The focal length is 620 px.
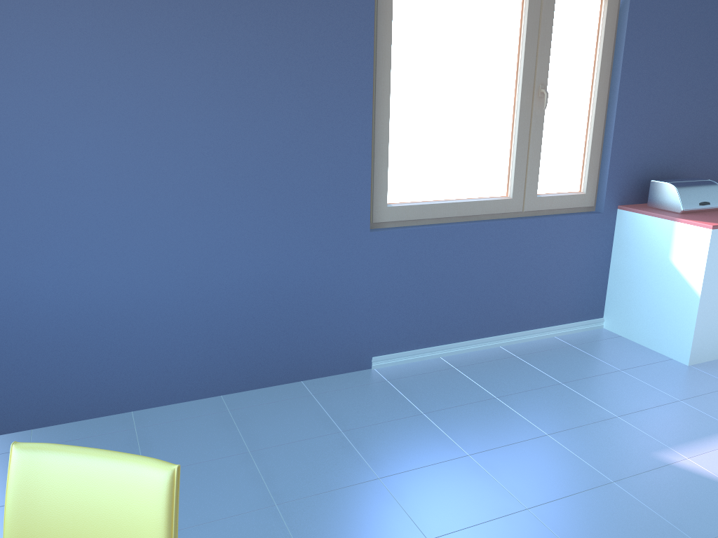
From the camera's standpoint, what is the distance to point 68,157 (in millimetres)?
2351

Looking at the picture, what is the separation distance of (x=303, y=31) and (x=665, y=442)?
2252 mm

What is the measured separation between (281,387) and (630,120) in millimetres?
2383

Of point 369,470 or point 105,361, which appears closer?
point 369,470

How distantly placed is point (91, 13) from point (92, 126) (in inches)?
15.8

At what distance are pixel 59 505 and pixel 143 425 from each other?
149 centimetres

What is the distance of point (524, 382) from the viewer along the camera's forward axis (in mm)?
3038

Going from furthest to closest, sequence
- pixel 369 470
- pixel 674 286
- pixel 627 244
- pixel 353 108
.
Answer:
pixel 627 244 → pixel 674 286 → pixel 353 108 → pixel 369 470

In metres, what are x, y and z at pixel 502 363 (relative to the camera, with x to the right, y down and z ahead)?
(0.75, 0.49, 3.26)

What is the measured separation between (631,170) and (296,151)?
2.02 metres

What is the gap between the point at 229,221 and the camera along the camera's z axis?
267 cm

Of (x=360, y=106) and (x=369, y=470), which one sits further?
(x=360, y=106)

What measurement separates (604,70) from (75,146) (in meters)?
2.66

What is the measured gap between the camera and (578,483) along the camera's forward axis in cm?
225

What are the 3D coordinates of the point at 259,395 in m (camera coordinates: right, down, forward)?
(-0.46, 0.58, 2.87)

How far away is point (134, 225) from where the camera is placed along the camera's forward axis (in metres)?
2.51

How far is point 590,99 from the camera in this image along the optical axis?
11.2 feet

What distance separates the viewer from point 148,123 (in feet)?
7.99

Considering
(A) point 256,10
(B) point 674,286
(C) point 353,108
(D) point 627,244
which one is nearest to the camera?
(A) point 256,10

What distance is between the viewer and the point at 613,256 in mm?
3648

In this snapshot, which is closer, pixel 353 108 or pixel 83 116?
pixel 83 116

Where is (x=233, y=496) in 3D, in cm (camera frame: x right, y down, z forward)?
(-44, 79, 215)

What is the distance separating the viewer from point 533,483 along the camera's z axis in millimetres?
2250
